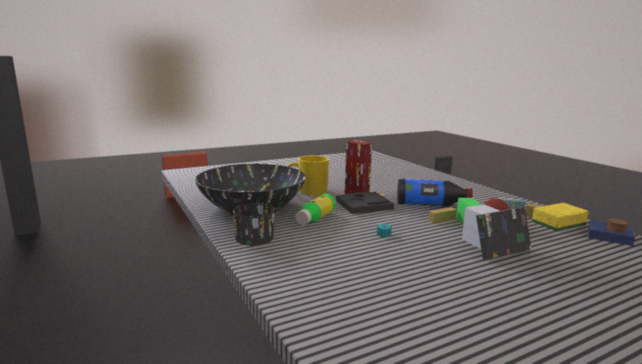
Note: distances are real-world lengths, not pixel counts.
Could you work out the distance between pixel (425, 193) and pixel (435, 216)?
99 mm.
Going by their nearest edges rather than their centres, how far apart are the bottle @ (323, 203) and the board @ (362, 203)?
34 mm.
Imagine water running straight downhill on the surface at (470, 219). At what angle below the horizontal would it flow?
90°.
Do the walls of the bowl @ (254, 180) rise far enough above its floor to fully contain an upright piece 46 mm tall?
Yes.
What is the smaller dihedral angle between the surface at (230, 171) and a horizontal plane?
66°.
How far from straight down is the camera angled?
74°.
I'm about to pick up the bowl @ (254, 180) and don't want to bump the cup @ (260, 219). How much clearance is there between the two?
22 mm.
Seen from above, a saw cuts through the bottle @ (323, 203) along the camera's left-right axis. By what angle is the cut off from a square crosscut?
28°.
